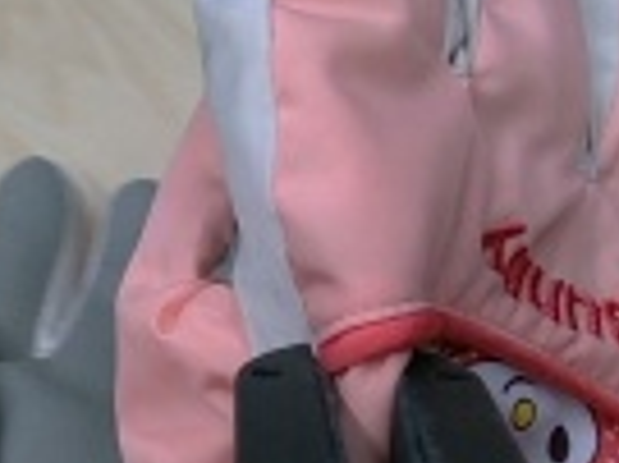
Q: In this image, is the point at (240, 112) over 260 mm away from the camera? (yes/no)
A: No
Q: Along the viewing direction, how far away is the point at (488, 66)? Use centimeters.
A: Maybe 12.0 cm.
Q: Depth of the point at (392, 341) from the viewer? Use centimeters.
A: The point at (392, 341) sits about 9.6 cm away.
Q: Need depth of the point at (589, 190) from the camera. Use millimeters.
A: Maybe 135 mm.
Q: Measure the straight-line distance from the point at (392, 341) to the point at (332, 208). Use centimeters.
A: 1.4 cm or so.
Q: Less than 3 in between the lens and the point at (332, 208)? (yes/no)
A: No
